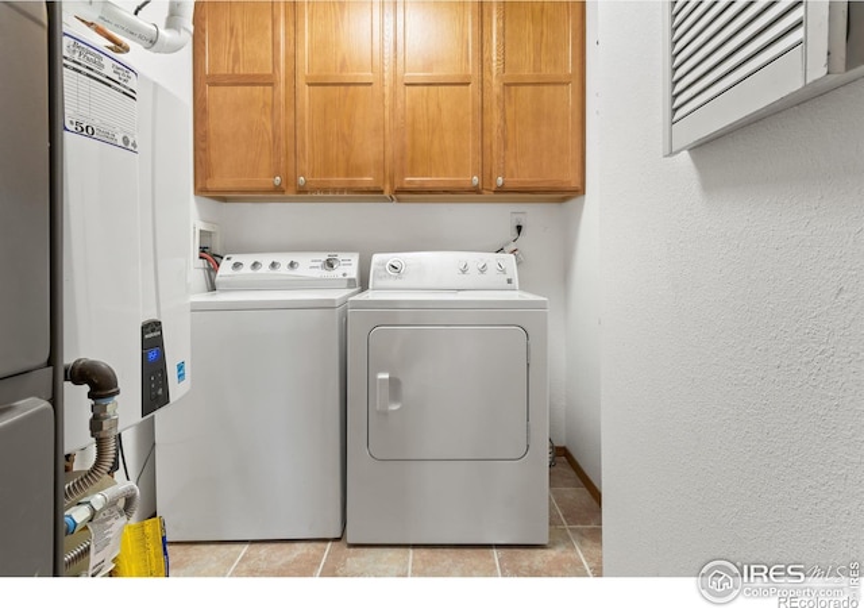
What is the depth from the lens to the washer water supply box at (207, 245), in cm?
254.1
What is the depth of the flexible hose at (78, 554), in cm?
73.9
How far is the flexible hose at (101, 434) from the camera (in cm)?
73.8
